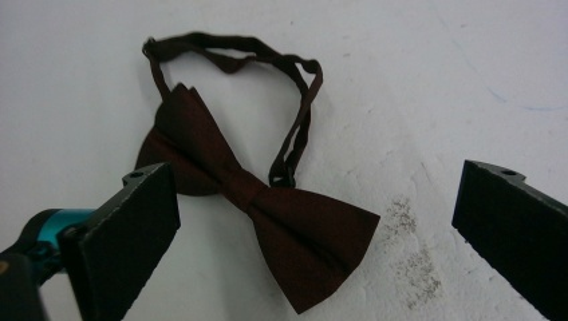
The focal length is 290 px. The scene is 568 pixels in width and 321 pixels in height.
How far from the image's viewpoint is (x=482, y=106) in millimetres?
181

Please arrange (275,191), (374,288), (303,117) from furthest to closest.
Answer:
(303,117) > (374,288) > (275,191)

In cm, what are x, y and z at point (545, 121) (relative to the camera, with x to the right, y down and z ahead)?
(16.1, -2.4, 17.8)

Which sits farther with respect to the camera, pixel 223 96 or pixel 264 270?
pixel 223 96

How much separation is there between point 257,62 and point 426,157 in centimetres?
11.8

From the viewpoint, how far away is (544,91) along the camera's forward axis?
18.5 centimetres

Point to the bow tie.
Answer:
(268, 201)

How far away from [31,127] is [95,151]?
0.044m

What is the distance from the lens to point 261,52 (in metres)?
0.188

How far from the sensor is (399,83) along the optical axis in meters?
0.185

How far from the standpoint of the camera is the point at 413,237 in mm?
152

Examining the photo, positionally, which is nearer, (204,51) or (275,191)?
(275,191)

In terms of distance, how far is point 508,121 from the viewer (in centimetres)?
17.7

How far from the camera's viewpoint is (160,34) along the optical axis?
19.5cm

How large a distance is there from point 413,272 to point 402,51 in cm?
13.9

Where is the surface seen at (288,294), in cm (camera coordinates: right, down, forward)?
(0.2, 5.5, 11.9)

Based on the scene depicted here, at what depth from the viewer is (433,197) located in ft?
0.525

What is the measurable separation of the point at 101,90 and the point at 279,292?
6.26 inches
